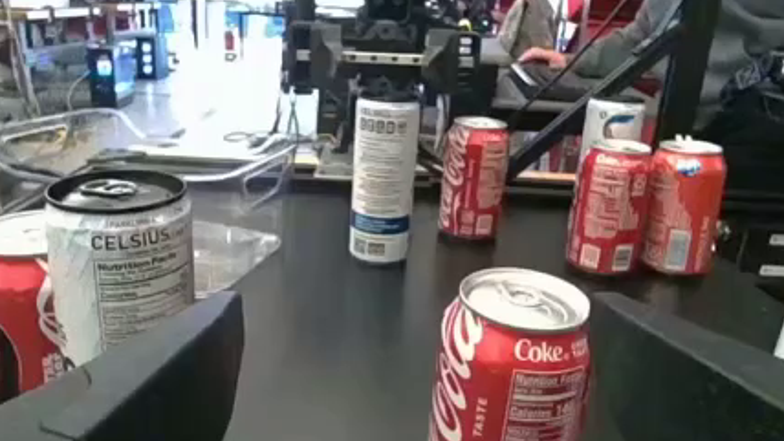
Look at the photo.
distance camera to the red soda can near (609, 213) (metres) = 0.538
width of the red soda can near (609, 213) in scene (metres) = 0.065
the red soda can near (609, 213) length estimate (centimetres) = 12.4
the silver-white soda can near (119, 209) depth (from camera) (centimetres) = 22.5
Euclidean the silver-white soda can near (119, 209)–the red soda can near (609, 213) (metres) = 0.440
